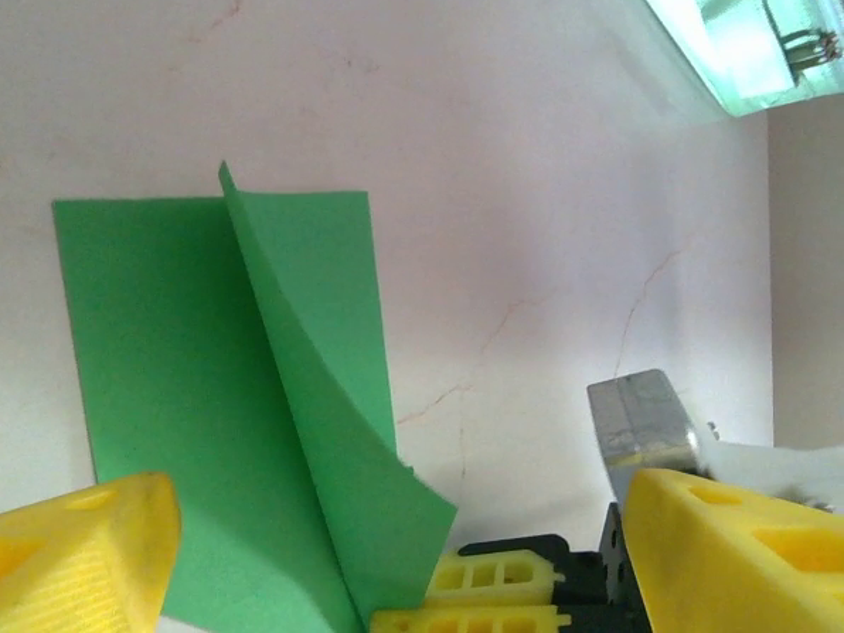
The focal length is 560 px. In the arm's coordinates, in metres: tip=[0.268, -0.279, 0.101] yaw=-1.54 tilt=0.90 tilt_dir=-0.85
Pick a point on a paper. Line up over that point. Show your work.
Paper: at (179, 378)
Spot straight below the gripper: (189, 436)
Error right in the image ≈ -0.003 m
Error up in the image ≈ 0.016 m
Image right, in the arm's axes = (cos(yaw), sin(yaw)) = (cos(-1.54), sin(-1.54)) = (0.031, -1.000)
Image up, in the arm's axes = (-sin(yaw), cos(yaw)) = (1.000, 0.031)
Move = error right × image right + error up × image up = -0.003 × (0.031, -1.000) + 0.016 × (1.000, 0.031) = (0.016, 0.003) m
New position = tip + move = (0.268, -0.279) + (0.016, 0.003) = (0.284, -0.276) m
Length of the move = √(0.016² + 0.003²) = 0.016 m
Already lined up (within 0.02 m)? 0.016 < 0.02, so yes
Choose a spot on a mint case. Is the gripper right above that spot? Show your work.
Mint case: at (717, 17)
Spot straight below the gripper: (189, 436)
Error right in the image ≈ 0.331 m
Error up in the image ≈ 0.233 m
Image right, in the arm's axes = (cos(yaw), sin(yaw)) = (cos(-1.54), sin(-1.54)) = (0.031, -1.000)
Image up, in the arm's axes = (-sin(yaw), cos(yaw)) = (1.000, 0.031)
Move = error right × image right + error up × image up = 0.331 × (0.031, -1.000) + 0.233 × (1.000, 0.031) = (0.243, -0.324) m
New position = tip + move = (0.268, -0.279) + (0.243, -0.324) = (0.511, -0.603) m
Length of the move = √(0.243² + (-0.324)²) = 0.405 m
Lined up (within 0.02 m)? 0.405 ≥ 0.02, so no
